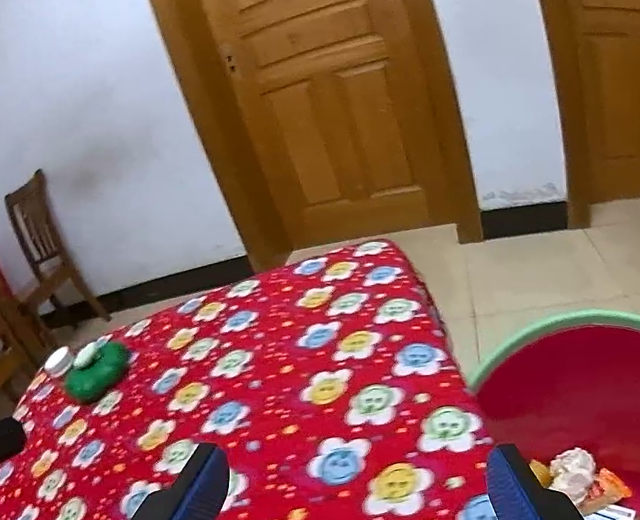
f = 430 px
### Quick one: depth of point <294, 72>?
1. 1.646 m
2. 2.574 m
1. 1.646 m

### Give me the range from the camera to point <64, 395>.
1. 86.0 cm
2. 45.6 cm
2. 45.6 cm

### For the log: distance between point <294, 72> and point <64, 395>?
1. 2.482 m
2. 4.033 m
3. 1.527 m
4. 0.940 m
3. 1.527 m

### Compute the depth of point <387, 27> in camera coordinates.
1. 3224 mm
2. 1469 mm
2. 1469 mm

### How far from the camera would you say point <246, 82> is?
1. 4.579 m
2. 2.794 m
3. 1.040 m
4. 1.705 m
4. 1.705 m

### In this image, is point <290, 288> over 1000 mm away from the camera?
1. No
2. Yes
1. No

